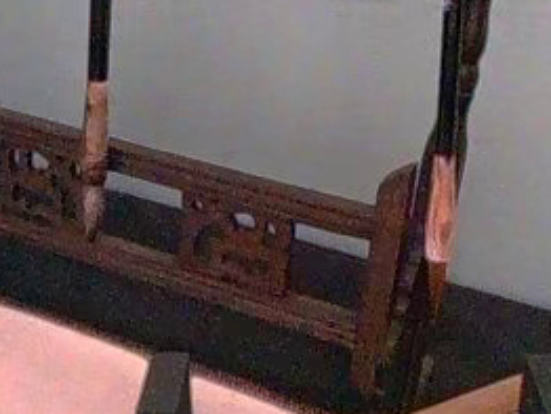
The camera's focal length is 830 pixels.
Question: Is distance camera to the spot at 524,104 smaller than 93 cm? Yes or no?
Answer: yes

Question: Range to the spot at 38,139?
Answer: 35.5 cm

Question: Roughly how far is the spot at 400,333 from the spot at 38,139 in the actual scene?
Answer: 17.2 cm

